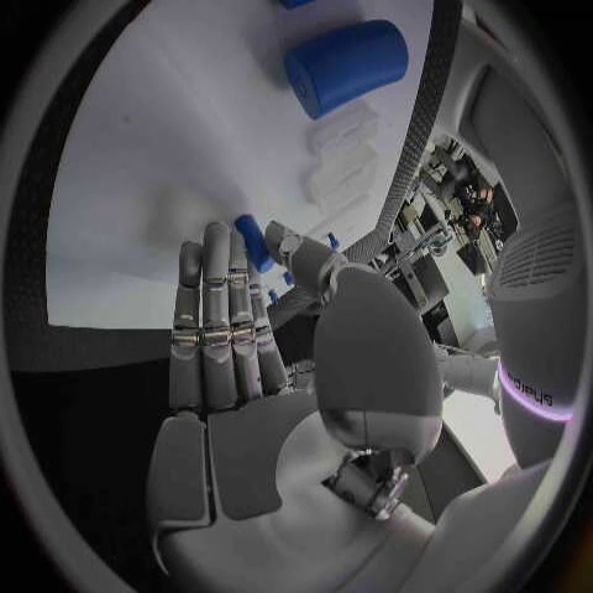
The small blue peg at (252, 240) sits 11.6 centimetres from the camera.
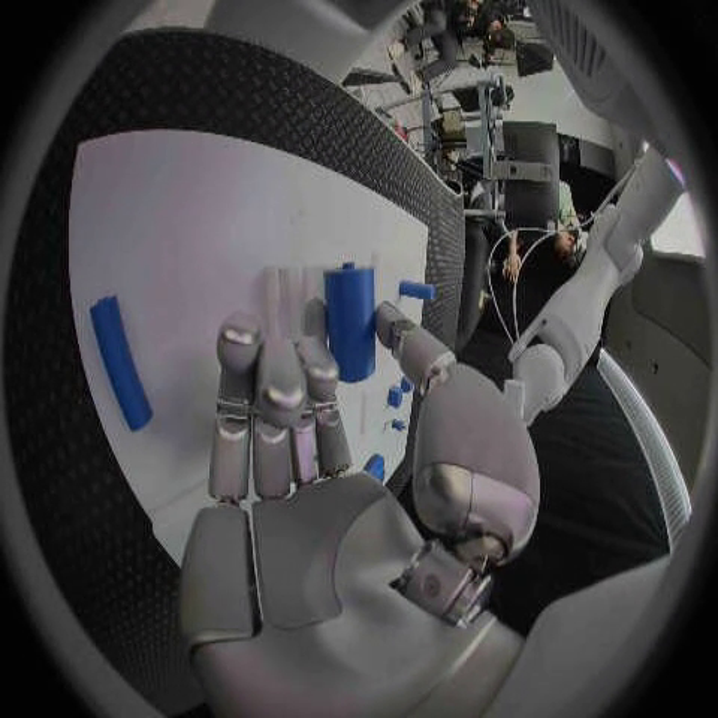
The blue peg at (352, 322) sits 13.4 centimetres from the camera.
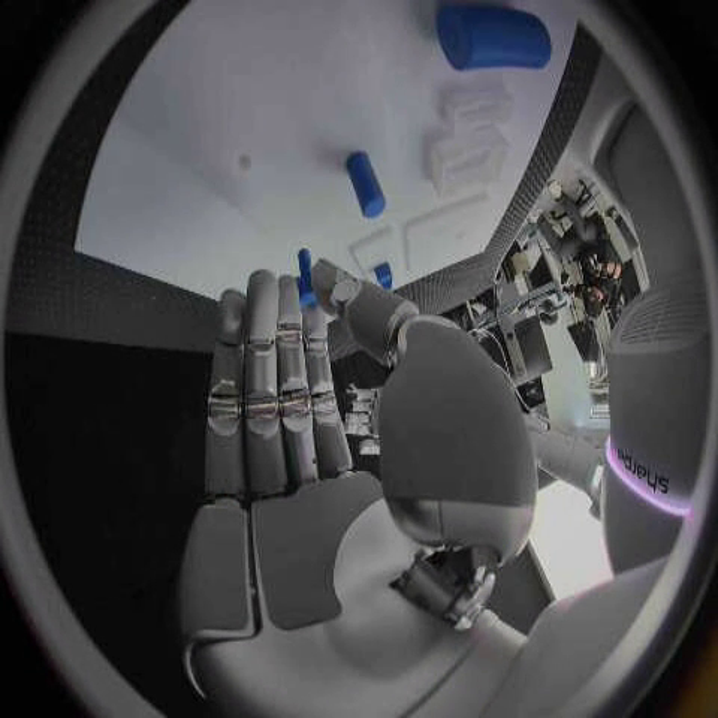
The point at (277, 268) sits 20.4 centimetres from the camera.
